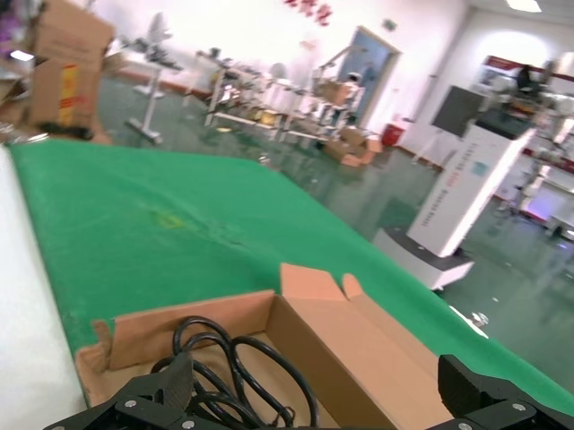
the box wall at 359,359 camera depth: 1.2 feet
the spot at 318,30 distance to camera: 16.2 feet
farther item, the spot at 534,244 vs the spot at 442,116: The spot at 442,116
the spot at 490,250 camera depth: 11.9 feet
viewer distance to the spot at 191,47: 14.0 feet
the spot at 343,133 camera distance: 16.9 feet
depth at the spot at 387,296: 1.9 feet
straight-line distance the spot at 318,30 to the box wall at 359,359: 17.6 feet
